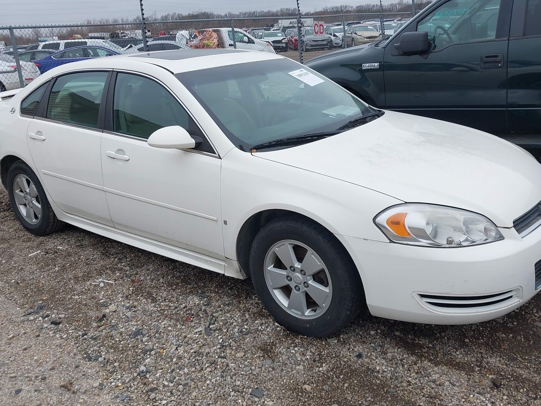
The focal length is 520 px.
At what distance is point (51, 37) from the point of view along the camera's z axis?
42.0 feet

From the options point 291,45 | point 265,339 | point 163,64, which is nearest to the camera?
point 265,339

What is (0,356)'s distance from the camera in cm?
301

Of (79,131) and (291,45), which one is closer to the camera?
(79,131)

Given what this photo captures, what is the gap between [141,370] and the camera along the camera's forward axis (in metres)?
2.81

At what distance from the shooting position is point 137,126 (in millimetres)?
3506

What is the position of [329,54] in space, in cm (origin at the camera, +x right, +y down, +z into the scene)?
(74, -187, 646)

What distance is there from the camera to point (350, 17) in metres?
16.2

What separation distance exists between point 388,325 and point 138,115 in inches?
83.3

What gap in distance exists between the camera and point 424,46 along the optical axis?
542cm

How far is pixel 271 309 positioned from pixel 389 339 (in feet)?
2.23

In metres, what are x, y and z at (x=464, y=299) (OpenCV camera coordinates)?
(0.93, 0.46, 2.49)

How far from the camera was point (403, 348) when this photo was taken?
2.82 meters

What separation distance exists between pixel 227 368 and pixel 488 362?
134cm

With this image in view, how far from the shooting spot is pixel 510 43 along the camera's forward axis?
16.6 feet

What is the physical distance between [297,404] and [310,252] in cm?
74

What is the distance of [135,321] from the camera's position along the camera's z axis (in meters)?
3.27

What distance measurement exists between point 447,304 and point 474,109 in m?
3.45

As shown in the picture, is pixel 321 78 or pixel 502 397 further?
pixel 321 78

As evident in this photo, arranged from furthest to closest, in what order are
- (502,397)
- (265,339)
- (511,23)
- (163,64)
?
(511,23)
(163,64)
(265,339)
(502,397)

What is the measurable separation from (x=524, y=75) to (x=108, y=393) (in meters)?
4.62

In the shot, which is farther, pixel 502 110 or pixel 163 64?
pixel 502 110

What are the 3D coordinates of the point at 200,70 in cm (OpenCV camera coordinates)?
(-48, -90, 351)
